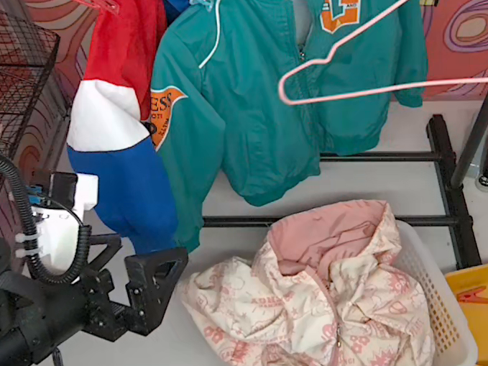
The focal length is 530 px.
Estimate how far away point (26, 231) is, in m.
0.418
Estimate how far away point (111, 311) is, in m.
0.435
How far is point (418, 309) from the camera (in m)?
0.833
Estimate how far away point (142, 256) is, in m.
0.449
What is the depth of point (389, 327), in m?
0.791
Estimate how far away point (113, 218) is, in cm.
65.4
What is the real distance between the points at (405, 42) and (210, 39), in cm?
34.3
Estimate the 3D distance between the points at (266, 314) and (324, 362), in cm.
11.2
